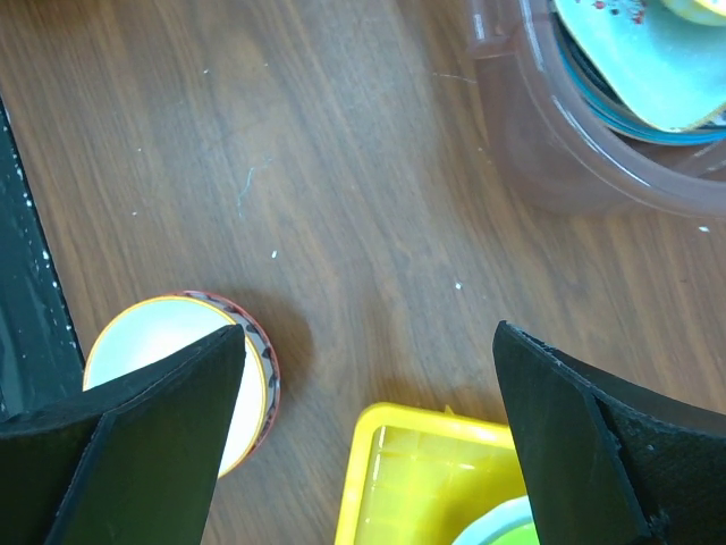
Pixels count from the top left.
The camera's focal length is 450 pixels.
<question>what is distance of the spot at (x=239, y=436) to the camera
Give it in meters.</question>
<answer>Around 0.252 m.</answer>
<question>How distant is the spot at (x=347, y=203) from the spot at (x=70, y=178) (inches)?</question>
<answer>Roughly 8.4 in.</answer>
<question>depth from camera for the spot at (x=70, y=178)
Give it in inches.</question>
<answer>Roughly 13.3 in from the viewpoint.</answer>
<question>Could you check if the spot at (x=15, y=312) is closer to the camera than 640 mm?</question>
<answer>yes</answer>
